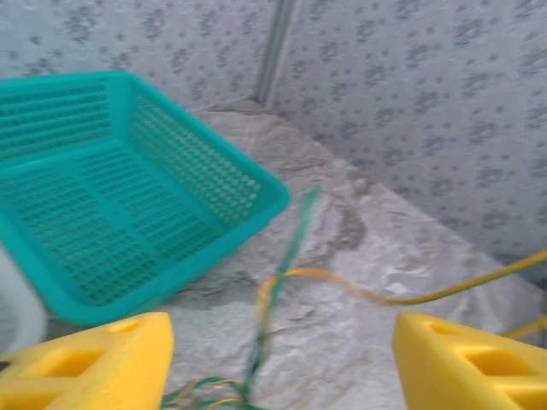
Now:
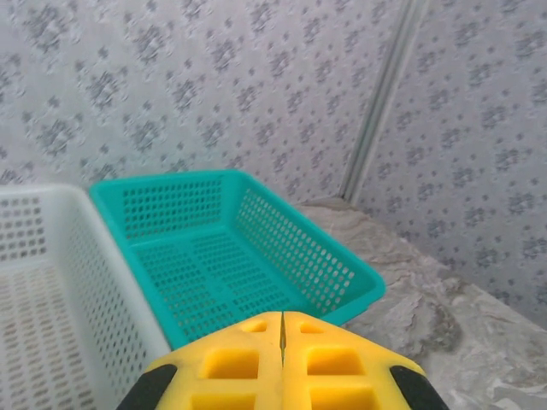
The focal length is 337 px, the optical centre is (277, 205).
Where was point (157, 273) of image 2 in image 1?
[35, 203]
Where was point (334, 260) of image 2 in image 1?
[239, 172]
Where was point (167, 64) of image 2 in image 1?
out of view
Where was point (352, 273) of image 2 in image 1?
[258, 185]
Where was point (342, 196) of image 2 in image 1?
[255, 99]
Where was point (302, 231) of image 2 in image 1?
[205, 143]
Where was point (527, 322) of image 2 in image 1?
[421, 213]
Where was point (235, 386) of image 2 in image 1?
on the gripper
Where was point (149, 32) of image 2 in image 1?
out of view
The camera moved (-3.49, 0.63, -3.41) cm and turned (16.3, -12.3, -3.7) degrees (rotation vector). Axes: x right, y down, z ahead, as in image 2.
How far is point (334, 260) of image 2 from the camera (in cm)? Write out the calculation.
Match in image 1: (239, 172)
Lens distortion: small
Corrected for the turn = (239, 172) rotated by (-16.3, 12.3, 3.7) degrees = (311, 269)
Parallax in x = 311 - 334 = -23 px
Pixels from centre = 311 - 277 = 34 px
Depth = (focal length * move right - pixels from centre * move ahead) / parallax = (337 * (-3.49) - 34 * (-3.41)) / (-23) = (-1176.13 - (-115.94)) / (-23) = -1060.19 / (-23) = 46.1 cm
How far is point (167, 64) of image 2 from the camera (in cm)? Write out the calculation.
Match in image 1: out of view, so can't triangulate
Depth ~ 47.4 cm
